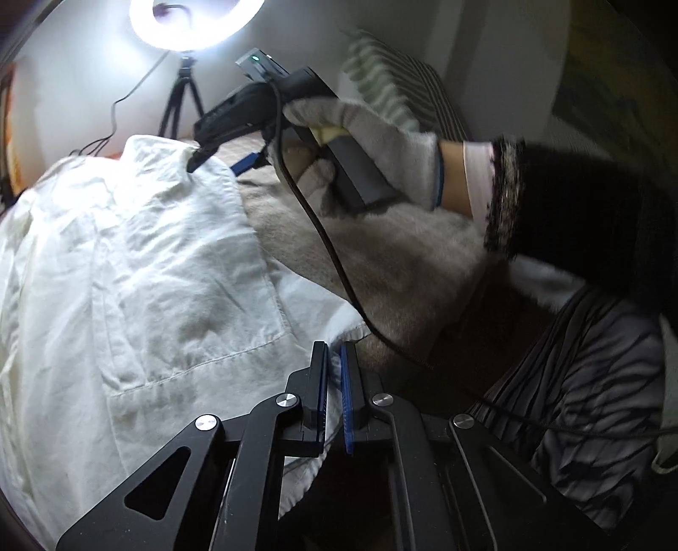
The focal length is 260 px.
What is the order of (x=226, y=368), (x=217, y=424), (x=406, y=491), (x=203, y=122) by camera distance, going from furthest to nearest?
(x=203, y=122) > (x=226, y=368) > (x=217, y=424) > (x=406, y=491)

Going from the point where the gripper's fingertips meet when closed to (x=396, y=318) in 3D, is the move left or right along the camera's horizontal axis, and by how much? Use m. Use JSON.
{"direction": "right", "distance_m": 0.045}

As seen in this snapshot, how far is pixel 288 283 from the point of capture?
0.18m

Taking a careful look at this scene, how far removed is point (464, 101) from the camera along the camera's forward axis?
97.5 cm

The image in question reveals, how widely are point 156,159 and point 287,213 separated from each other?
202 mm

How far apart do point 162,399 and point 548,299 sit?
65.6cm

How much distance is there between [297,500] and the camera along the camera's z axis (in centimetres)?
8.1

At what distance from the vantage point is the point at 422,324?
0.623 ft

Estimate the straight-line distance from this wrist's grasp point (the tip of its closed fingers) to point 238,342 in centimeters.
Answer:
5.5

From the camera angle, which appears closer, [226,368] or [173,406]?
[173,406]

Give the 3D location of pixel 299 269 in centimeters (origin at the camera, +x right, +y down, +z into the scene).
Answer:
(-2.8, -0.9, 20.0)

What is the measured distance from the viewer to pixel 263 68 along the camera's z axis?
0.19 m

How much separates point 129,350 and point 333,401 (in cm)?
11.8

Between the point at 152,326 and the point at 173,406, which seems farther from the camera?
the point at 152,326

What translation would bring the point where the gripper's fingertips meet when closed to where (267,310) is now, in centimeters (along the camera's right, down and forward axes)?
(-4.2, -1.7, 2.7)

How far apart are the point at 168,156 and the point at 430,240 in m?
0.34

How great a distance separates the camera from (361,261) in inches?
8.95

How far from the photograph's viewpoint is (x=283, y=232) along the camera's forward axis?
0.763 ft

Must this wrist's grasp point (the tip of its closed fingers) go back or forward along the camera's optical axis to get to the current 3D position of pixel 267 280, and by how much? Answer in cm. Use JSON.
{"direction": "forward", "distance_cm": 4.6}

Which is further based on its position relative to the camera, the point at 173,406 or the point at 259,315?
the point at 259,315

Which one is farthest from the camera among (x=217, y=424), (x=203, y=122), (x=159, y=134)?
(x=159, y=134)

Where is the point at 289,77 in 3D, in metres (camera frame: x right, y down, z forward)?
(-0.043, -0.188, 0.183)

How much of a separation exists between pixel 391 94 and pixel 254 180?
22.30 inches

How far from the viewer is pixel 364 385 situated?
9.0 cm

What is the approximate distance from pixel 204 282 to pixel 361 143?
16.7 centimetres

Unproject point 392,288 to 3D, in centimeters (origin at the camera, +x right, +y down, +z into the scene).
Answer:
(4.6, 0.5, 21.0)

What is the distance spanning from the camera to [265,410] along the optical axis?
7.2 cm
